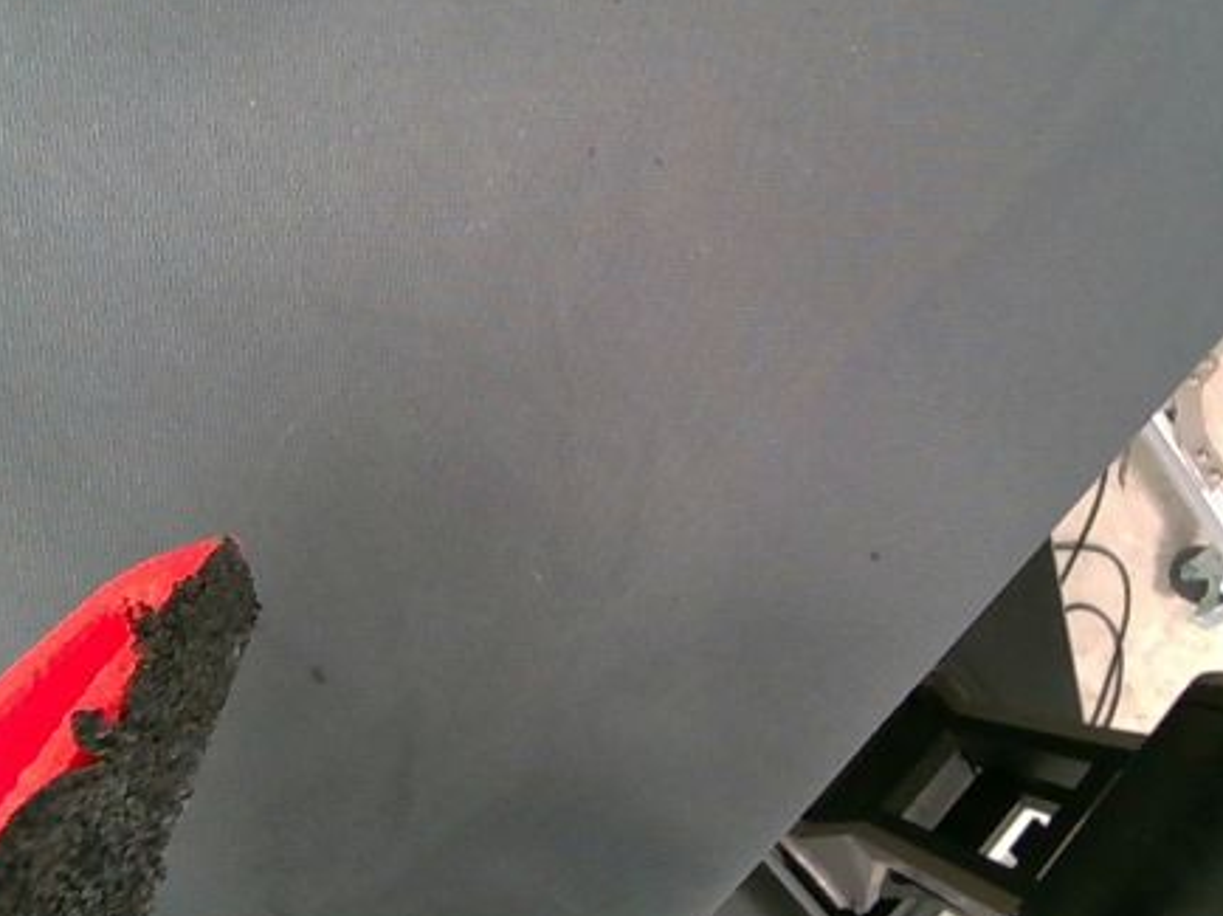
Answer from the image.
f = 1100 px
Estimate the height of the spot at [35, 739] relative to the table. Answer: Roughly 0.105m
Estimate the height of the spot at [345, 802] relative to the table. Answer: Roughly 0.000m
